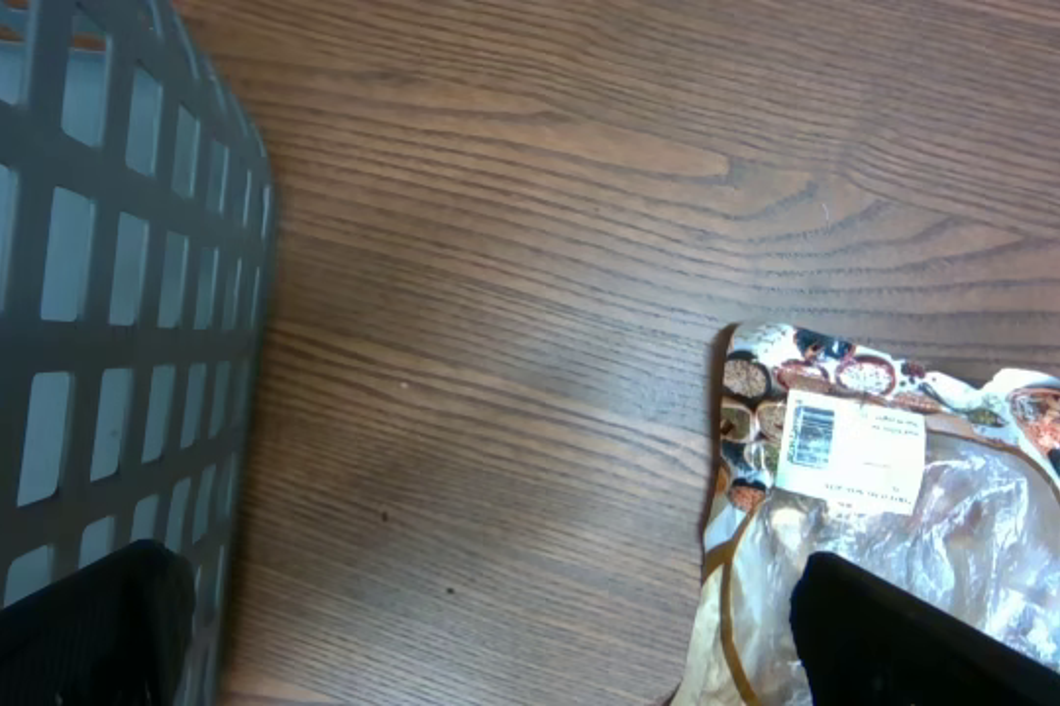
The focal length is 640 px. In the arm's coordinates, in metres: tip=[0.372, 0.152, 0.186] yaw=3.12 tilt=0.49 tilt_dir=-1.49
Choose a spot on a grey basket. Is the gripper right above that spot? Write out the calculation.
Grey basket: at (93, 361)
Going straight down, the gripper lands at: (505, 441)
Offset right in the picture ≈ -0.095 m
Offset up in the picture ≈ 0.033 m
Picture right, in the arm's axes = (cos(yaw), sin(yaw)) = (cos(3.12), sin(3.12)) = (-1.000, 0.022)
Picture up, in the arm's axes = (-sin(yaw), cos(yaw)) = (-0.022, -1.000)
Move = offset right × picture right + offset up × picture up = -0.095 × (-1.000, 0.022) + 0.033 × (-0.022, -1.000) = (0.094, -0.035) m
Target = tip + move = (0.372, 0.152) + (0.094, -0.035) = (0.466, 0.117) m
Length of the move = √(0.094² + (-0.035)²) = 0.100 m
Lined up (within 0.02 m)? 0.100 ≥ 0.02, so no
